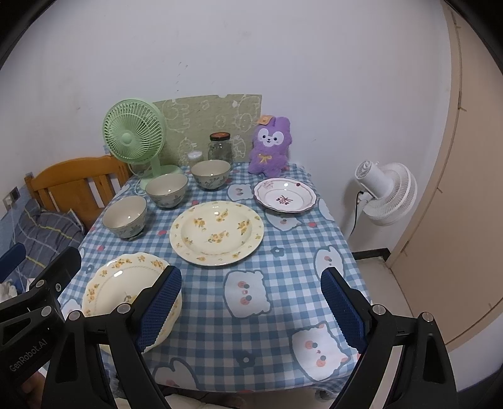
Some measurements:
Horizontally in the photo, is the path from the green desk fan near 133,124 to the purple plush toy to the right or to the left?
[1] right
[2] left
1
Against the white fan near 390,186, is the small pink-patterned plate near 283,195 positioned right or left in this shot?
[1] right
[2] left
2
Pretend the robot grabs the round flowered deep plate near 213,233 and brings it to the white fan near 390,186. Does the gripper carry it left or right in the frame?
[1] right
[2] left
1
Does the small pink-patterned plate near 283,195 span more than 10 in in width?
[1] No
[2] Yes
1
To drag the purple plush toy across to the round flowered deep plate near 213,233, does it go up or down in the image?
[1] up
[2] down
2
